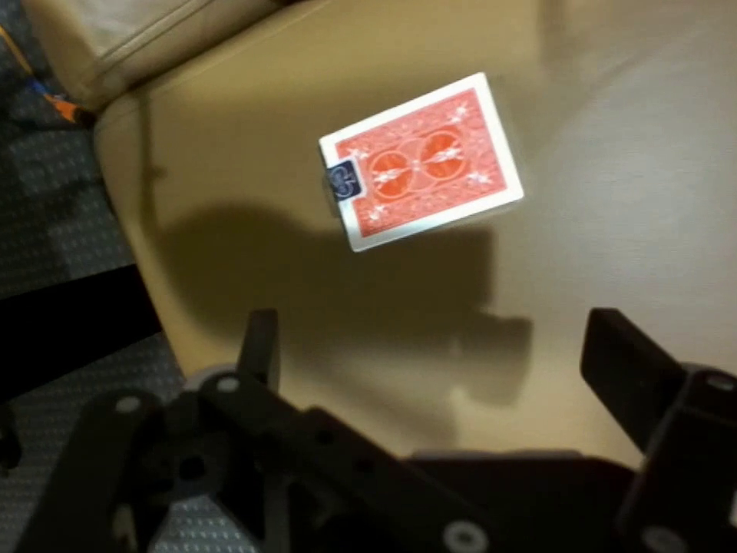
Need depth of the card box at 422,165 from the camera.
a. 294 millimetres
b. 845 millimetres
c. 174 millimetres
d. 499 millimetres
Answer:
a
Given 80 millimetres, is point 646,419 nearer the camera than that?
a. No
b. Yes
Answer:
a
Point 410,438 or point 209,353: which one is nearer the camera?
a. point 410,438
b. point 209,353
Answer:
a
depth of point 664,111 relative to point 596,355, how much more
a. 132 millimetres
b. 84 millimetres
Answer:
a
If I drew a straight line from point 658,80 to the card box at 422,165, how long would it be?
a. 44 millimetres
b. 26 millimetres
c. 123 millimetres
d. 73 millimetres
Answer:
c
